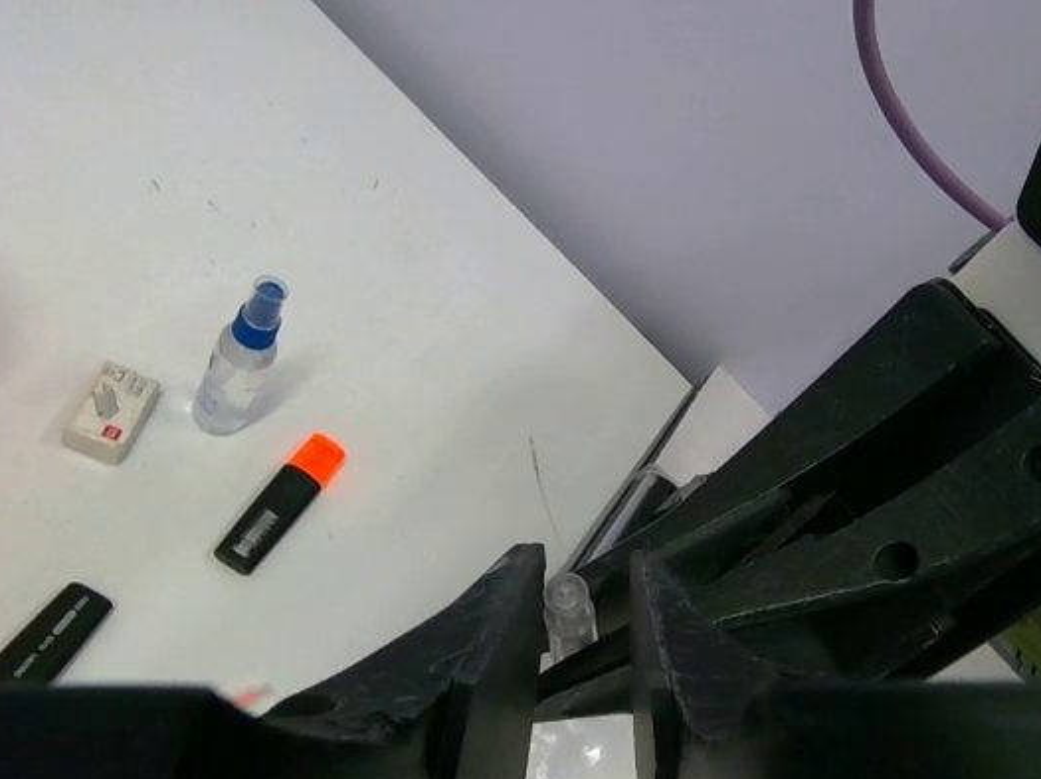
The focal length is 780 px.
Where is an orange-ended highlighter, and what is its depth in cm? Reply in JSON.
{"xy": [311, 467], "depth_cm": 49.5}
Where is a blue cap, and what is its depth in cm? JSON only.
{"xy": [254, 325], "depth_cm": 41.2}
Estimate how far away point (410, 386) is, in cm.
59.1
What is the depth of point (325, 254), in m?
0.601
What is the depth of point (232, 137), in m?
0.599
